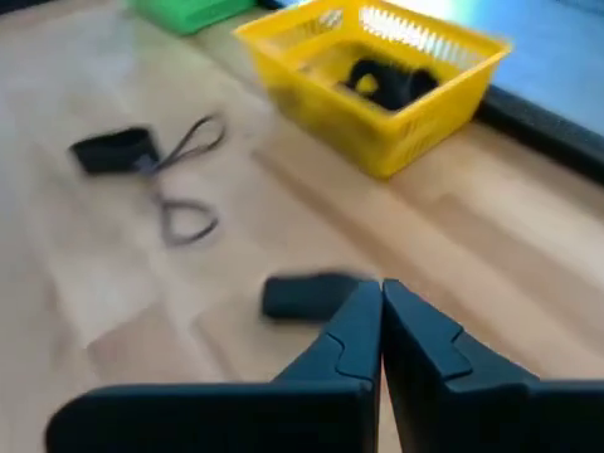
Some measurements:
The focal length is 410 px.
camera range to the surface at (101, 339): 8.2 inches
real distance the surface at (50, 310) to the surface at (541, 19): 95.3 inches
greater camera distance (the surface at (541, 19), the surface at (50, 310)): the surface at (541, 19)
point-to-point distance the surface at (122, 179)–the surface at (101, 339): 4.6 inches
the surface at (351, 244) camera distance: 9.0 inches
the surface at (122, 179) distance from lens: 11.3 inches
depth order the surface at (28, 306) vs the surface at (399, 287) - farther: the surface at (28, 306)
